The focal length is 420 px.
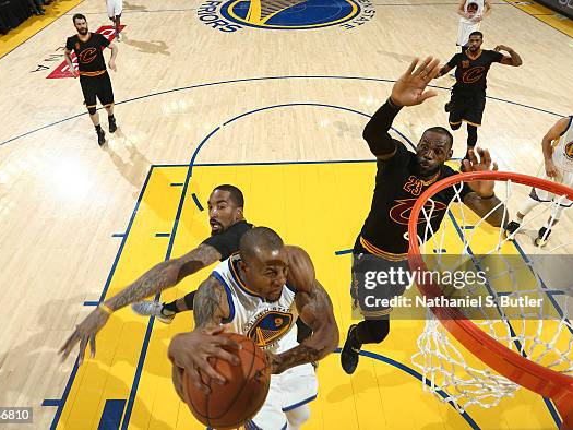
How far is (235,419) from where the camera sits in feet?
6.12

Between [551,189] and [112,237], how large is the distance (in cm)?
444

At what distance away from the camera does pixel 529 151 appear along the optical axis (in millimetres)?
6334

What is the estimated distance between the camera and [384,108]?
249 cm

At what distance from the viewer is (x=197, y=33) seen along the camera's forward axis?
11350mm

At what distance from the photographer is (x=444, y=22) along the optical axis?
38.4 ft

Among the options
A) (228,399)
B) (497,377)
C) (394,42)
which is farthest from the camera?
(394,42)

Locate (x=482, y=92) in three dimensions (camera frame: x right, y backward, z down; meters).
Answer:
(2.68, -5.65, -1.68)

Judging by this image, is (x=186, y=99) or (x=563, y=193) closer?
(x=563, y=193)

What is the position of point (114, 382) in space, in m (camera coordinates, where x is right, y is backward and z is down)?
(-1.45, -3.52, 1.41)

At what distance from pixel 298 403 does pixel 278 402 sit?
144 mm

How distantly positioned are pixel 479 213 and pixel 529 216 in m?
2.07

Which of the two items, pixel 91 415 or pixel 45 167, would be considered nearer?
pixel 91 415

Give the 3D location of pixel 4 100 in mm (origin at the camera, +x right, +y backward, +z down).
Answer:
(-5414, -8061, -2194)

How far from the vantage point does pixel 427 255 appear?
10.6 ft

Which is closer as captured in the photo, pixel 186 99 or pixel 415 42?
pixel 186 99

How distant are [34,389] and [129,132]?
4.51m

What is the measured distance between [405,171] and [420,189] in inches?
6.7

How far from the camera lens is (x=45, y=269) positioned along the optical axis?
4.61 meters

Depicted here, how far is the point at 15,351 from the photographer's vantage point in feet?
12.5

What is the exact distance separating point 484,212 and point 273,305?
215 cm

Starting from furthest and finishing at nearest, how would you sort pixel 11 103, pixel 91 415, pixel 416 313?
pixel 11 103
pixel 416 313
pixel 91 415

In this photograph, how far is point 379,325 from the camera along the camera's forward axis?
11.0 feet
